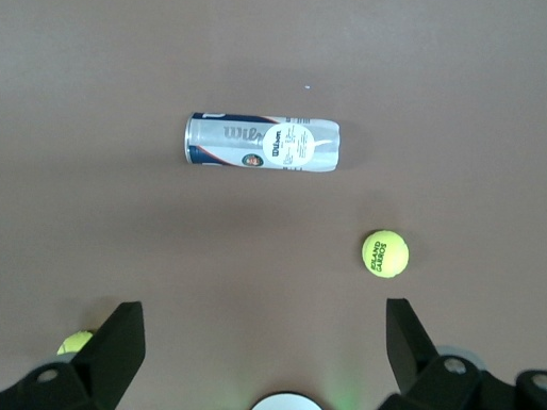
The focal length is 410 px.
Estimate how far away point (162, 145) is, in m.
0.638
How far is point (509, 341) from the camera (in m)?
0.681
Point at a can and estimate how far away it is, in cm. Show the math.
Location: (218, 138)
Edge pixels: (185, 137), (339, 146)
Apparent size = sqrt((339 - 185)^2 + (146 - 137)^2) = 154 px
Real size ≈ 20.8 cm
Depth = focal length * real size / apparent size = 410 * 20.8 / 154 = 55.4 cm
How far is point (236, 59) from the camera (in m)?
0.613
